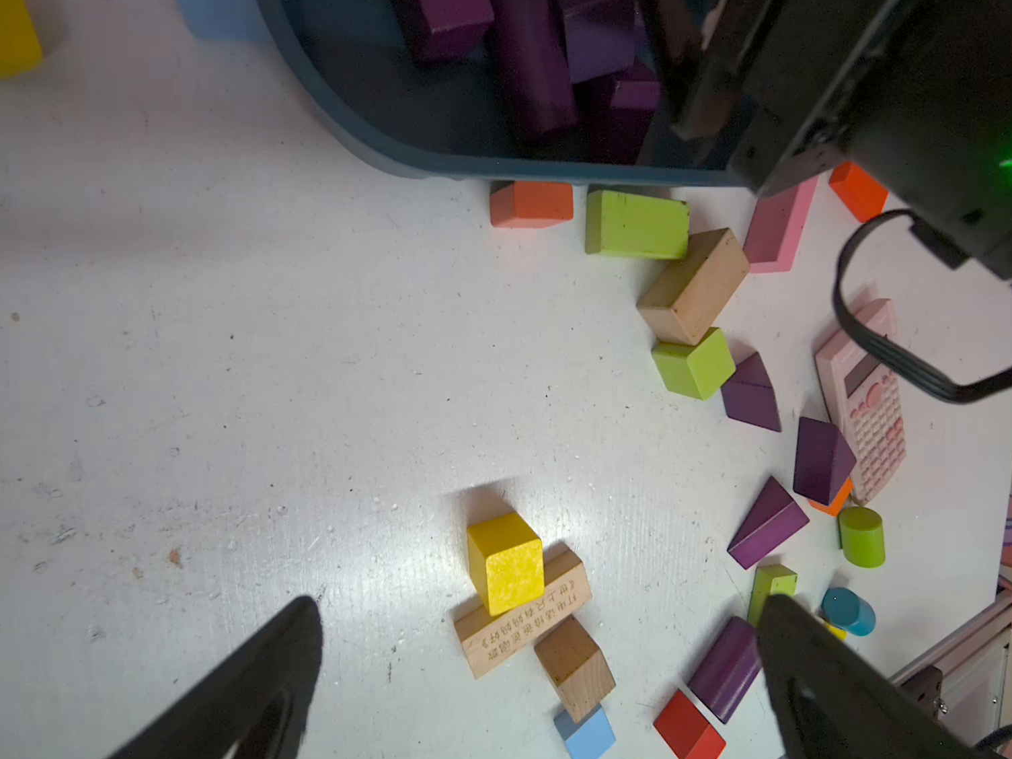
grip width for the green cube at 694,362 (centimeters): 4.1
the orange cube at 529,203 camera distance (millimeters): 194
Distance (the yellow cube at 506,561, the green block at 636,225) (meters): 0.171
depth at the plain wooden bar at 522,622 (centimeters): 23.7
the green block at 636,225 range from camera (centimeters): 23.7
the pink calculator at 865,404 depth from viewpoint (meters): 0.353
